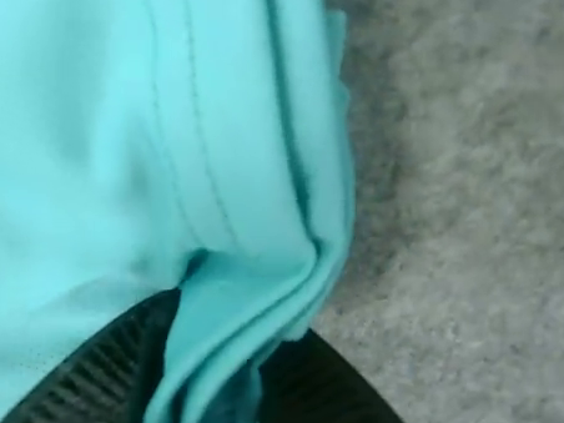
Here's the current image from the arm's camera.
Question: Let me know the depth of the teal shirt at (10, 164). Answer in cm. Number only.
Answer: 10.5

Question: Check which of point (528, 250) and point (232, 0) is farther from the camera.
Answer: point (528, 250)

Question: How far is point (528, 250) from the teal shirt at (10, 164)? Answer in cm. Number only.
Answer: 10.2

Question: Compute the depth of point (160, 227) in camera coordinates. Answer in cm. Number only.
Answer: 11.2

